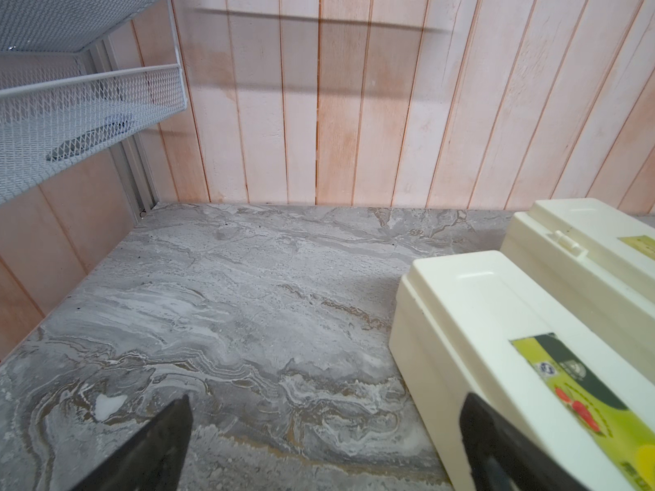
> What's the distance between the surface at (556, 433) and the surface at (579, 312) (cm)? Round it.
16 cm.
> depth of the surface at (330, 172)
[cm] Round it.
45 cm.
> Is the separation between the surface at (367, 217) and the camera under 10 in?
No.
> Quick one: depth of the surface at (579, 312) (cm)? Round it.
22 cm.
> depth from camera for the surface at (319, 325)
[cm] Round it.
26 cm.
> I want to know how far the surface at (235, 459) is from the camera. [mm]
172 mm.
